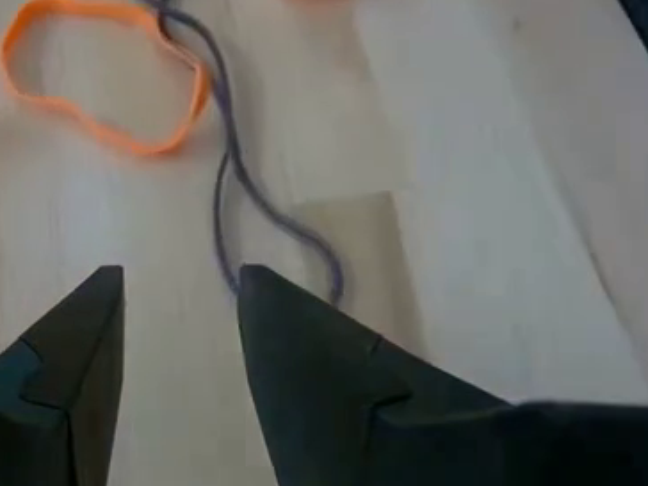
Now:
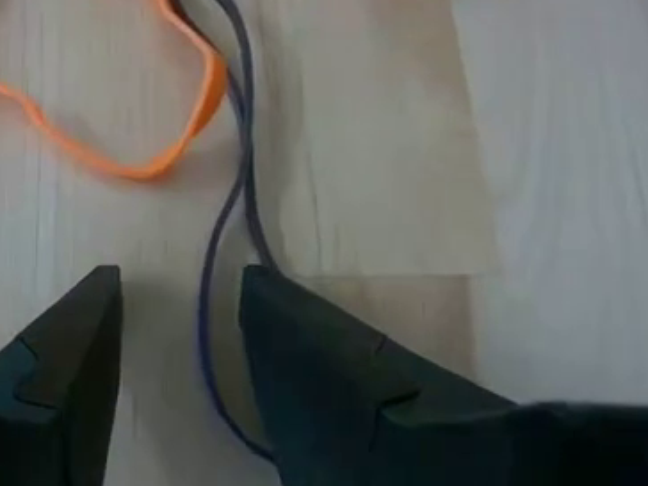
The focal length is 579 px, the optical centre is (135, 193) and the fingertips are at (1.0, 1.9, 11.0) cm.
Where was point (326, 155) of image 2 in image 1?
[284, 127]
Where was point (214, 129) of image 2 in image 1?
[207, 115]
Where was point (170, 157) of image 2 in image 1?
[180, 135]
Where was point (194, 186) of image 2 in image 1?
[200, 155]
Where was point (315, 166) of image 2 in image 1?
[278, 134]
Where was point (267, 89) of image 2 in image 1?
[239, 88]
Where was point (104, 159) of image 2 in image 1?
[134, 143]
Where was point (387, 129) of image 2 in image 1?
[321, 105]
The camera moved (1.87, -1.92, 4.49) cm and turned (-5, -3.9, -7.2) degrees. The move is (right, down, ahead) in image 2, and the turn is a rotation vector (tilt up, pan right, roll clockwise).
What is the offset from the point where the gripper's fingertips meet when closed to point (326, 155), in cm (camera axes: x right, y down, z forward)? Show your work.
Same point in image 1: (284, 127)
Lens distortion: small
Without the rotation = (284, 127) rotated by (5, 3.9, 7.2) degrees = (340, 96)
Parallax in y = 96 − 155 = -59 px
Pixels from centre = 96 − 193 = -97 px
Depth = (focal length × move down − pixels from centre × move ahead) / parallax = (579 × (-1.92) − (-97) × 4.49) / (-59) = (-1111.68 − (-435.53)) / (-59) = -676.15 / (-59) = 11.5 cm
Right of the camera = (x − centre x) × depth / focal length = (326 − 135) × 11.5 / 579 = 3.8 cm
Down from the camera = (y − centre y) × depth / focal length = (155 − 193) × 11.5 / 579 = -0.8 cm
Offset = (right, down, depth) − fingertips = (3.8, -0.8, 11.5) − (1.0, 1.9, 11.0) = (2.8, -2.7, 0.5) cm
Between the fingers? no
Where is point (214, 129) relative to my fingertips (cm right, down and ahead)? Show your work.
Same point in image 1: (207, 115)
Lens distortion: small
Without the rotation = (207, 115) rotated by (5, 3.9, 7.2) degrees = (261, 74)
Parallax in y = 74 − 129 = -55 px
Pixels from centre = 74 − 193 = -119 px
Depth = (focal length × move down − pixels from centre × move ahead) / parallax = (579 × (-1.92) − (-119) × 4.49) / (-55) = (-1111.68 − (-534.31)) / (-55) = -577.37 / (-55) = 10.5 cm
Right of the camera = (x − centre x) × depth / focal length = (214 − 135) × 10.5 / 579 = 1.4 cm
Down from the camera = (y − centre y) × depth / focal length = (129 − 193) × 10.5 / 579 = -1.2 cm
Offset = (right, down, depth) − fingertips = (1.4, -1.2, 10.5) − (1.0, 1.9, 11.0) = (0.4, -3.1, -0.5) cm
Between the fingers? no
